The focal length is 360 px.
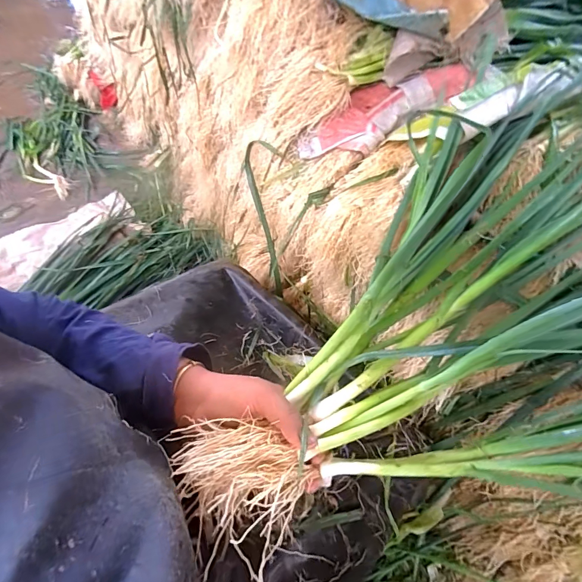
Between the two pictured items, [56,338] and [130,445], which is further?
[56,338]

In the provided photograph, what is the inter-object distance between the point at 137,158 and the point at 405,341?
149.6 cm

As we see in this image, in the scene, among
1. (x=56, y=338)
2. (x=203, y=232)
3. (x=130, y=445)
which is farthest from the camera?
(x=203, y=232)

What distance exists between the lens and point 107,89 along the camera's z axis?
155.4cm

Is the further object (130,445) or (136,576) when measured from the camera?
(130,445)

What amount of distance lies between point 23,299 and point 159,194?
107.3cm

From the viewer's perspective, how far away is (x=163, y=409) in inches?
12.52

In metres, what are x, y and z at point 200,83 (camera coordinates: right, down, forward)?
(-0.198, -0.456, 0.802)

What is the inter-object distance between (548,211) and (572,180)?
0.173 ft

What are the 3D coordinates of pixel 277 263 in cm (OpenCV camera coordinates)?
(-3.0, -6.2, 82.3)

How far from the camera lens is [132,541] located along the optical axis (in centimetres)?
20.4

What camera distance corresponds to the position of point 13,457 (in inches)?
7.59

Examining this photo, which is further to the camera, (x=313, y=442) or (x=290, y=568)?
(x=290, y=568)

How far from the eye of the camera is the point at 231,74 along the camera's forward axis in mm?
670

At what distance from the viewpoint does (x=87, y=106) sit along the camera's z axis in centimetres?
167.4

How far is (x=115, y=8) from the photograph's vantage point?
111.3cm

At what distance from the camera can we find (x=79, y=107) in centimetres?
167.7

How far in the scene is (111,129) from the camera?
1.646 metres

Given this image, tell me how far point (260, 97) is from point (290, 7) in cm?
13.8

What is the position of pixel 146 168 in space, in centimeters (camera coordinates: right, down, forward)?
(-56.4, -47.8, 142.6)

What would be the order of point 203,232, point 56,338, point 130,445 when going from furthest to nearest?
point 203,232 → point 56,338 → point 130,445

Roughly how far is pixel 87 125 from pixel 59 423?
182.8 centimetres

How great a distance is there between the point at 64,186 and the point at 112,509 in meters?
1.538
